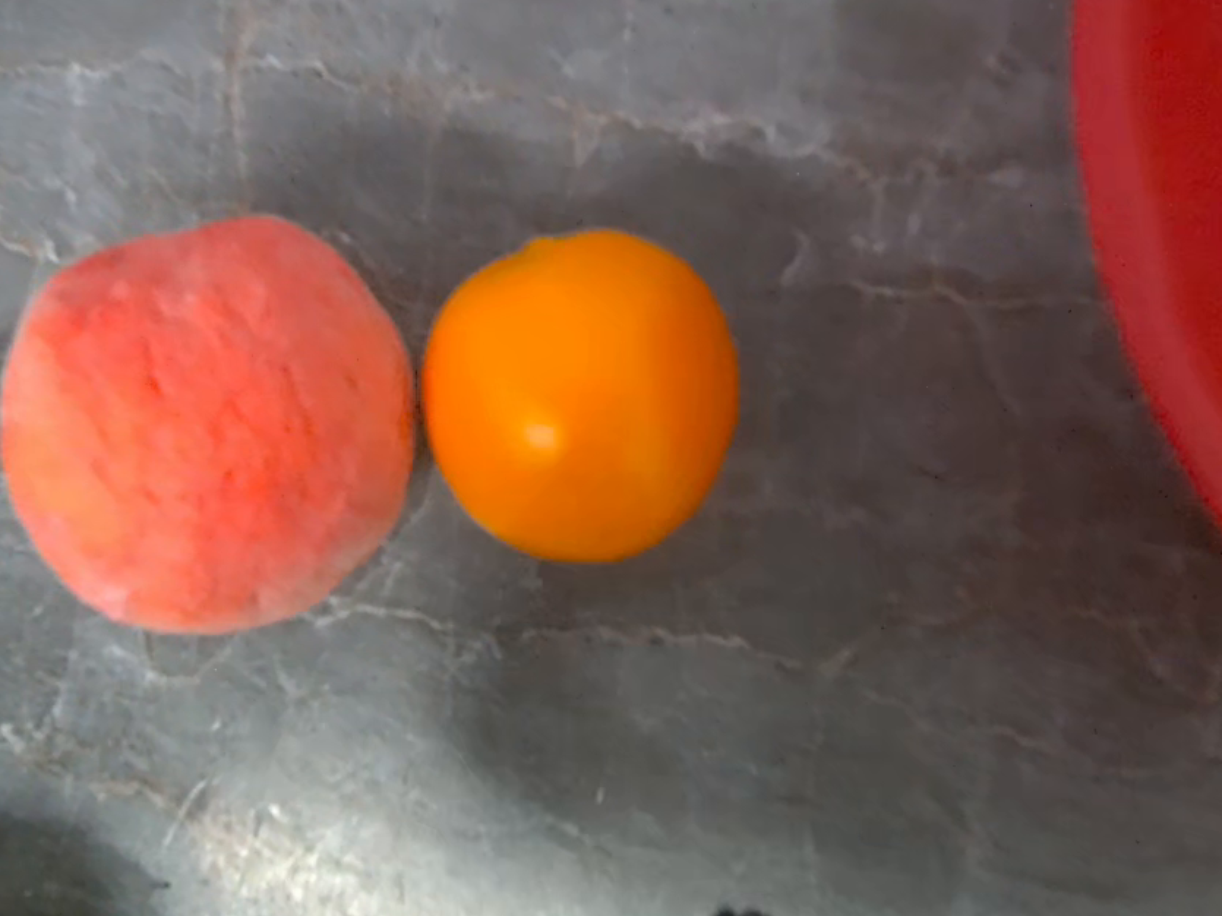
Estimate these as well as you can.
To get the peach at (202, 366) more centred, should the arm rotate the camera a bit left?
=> yes
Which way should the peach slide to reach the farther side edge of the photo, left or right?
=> right
